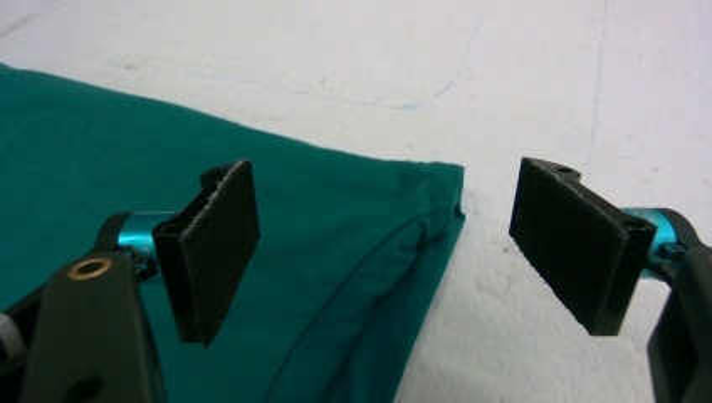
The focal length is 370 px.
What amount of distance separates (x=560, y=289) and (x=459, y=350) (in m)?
0.050

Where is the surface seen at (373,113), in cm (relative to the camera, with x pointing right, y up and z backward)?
(1.0, 4.8, -20.1)

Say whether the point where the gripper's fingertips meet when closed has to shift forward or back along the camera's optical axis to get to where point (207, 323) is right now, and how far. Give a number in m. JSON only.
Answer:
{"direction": "back", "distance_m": 0.034}

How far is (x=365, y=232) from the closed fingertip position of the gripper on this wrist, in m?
0.030

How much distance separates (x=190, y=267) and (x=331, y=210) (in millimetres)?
84

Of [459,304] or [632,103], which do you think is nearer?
[459,304]

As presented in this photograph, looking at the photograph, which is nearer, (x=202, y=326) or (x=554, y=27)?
(x=202, y=326)

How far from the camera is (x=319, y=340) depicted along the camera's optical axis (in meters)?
0.125

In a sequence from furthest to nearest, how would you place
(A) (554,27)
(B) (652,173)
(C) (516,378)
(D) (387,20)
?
1. (D) (387,20)
2. (A) (554,27)
3. (B) (652,173)
4. (C) (516,378)

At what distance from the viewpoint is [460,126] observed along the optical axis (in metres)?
0.187

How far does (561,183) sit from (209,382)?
12.5cm

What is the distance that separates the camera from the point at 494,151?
0.174 meters

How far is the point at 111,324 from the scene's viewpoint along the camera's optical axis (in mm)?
55

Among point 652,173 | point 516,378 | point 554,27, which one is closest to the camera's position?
point 516,378

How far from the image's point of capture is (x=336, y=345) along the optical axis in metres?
0.124

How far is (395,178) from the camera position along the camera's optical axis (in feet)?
0.510

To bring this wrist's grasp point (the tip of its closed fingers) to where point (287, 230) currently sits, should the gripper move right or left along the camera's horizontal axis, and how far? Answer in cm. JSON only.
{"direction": "left", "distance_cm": 3.7}

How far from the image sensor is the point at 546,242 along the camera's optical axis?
0.301 ft

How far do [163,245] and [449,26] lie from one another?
9.22 inches

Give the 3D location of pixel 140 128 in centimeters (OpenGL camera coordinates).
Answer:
(-11.6, 3.9, -19.6)

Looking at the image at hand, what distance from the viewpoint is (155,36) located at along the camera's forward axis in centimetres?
28.9

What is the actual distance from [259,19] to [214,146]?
150mm

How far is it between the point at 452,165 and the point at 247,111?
132 millimetres

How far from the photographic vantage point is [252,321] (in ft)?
0.436

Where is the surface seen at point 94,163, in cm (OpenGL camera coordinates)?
(-13.6, 1.9, -18.8)

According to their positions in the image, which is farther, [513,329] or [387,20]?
[387,20]

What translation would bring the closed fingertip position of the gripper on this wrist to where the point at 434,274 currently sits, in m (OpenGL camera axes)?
(0.021, -0.021, -0.026)
